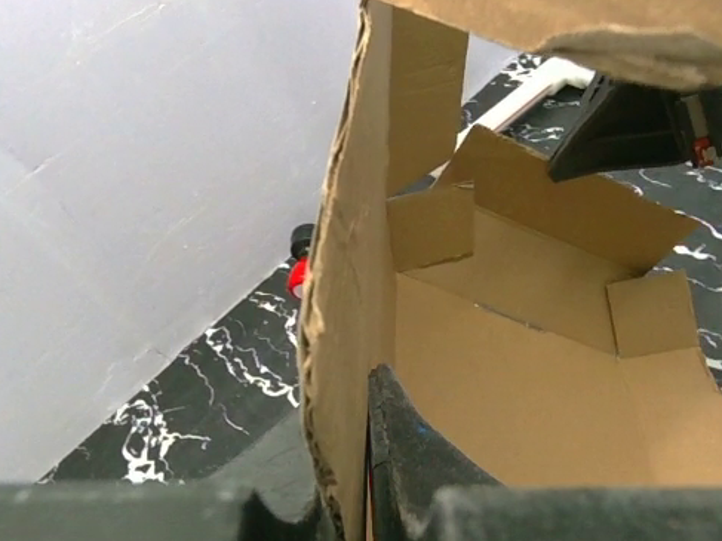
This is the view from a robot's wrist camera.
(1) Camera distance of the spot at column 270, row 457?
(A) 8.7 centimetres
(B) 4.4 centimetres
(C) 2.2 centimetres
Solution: (A)
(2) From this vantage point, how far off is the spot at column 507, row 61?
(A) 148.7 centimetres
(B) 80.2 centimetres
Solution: (B)
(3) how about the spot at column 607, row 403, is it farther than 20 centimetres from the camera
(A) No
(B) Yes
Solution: (B)
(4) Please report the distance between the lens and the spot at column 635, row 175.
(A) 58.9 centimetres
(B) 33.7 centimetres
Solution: (A)
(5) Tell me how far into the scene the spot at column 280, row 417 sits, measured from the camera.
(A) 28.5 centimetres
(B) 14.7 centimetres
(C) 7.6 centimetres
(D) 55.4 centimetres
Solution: (D)
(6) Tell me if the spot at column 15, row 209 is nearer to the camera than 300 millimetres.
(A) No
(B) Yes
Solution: (A)
